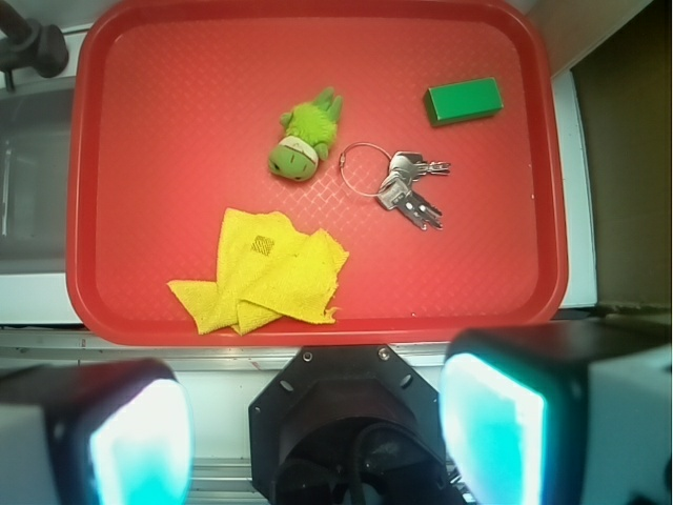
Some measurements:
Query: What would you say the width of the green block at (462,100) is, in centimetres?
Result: Probably around 3.2 cm.
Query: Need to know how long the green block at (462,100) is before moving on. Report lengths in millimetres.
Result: Best guess, 65 mm.
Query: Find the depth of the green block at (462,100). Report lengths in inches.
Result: Around 11.2 in.
